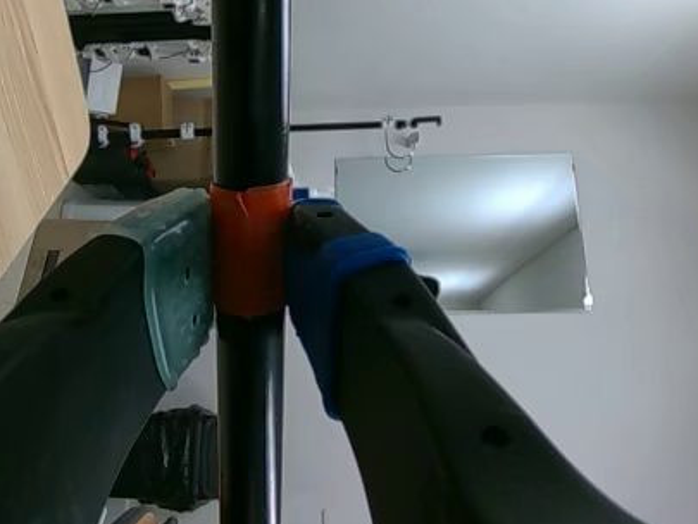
* **larger camera distance the spot at (455, 150) or the spot at (76, 124):** the spot at (455, 150)
* **Distance (the spot at (560, 197), the spot at (455, 150)):** 0.4 metres
* **the spot at (426, 78) z-depth:** 2.4 metres
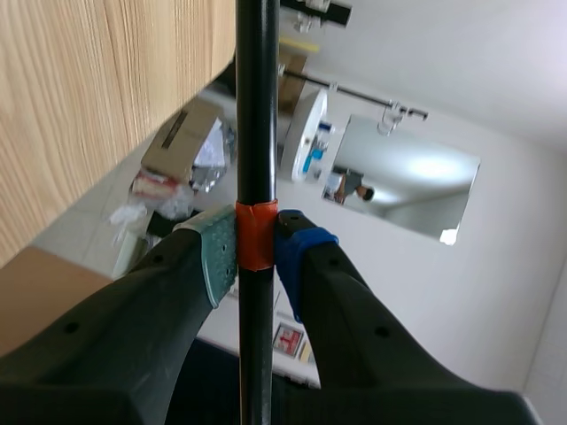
* **larger camera distance the spot at (233, 219) or the spot at (372, 126):** the spot at (372, 126)
* **Distance (the spot at (415, 307), the spot at (233, 219)):** 2.3 metres
* **the spot at (377, 19) z-depth:** 1.7 metres
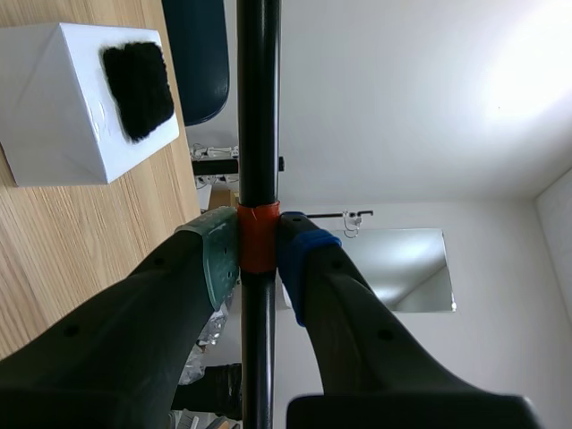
* **Distance (the spot at (466, 164), the spot at (464, 232)):** 0.6 metres
* **the spot at (466, 164) z-depth:** 2.1 metres
